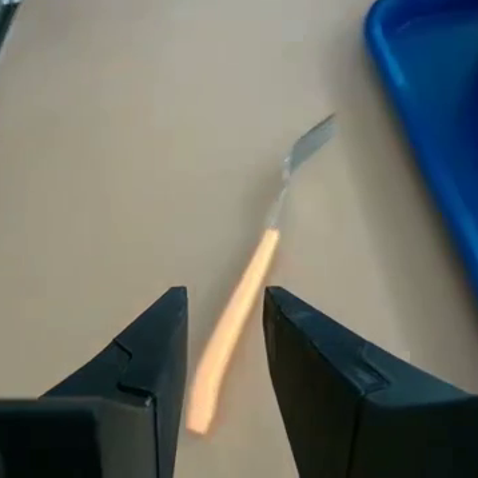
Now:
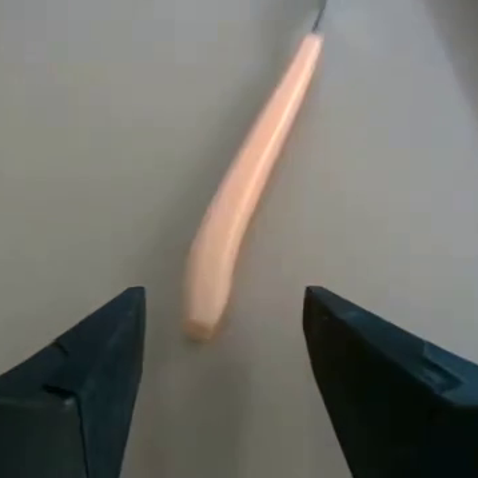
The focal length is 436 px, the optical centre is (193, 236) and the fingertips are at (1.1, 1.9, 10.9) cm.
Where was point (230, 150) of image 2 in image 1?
[221, 305]
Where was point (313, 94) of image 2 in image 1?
[275, 268]
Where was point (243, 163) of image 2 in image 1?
[229, 313]
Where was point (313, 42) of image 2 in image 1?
[272, 233]
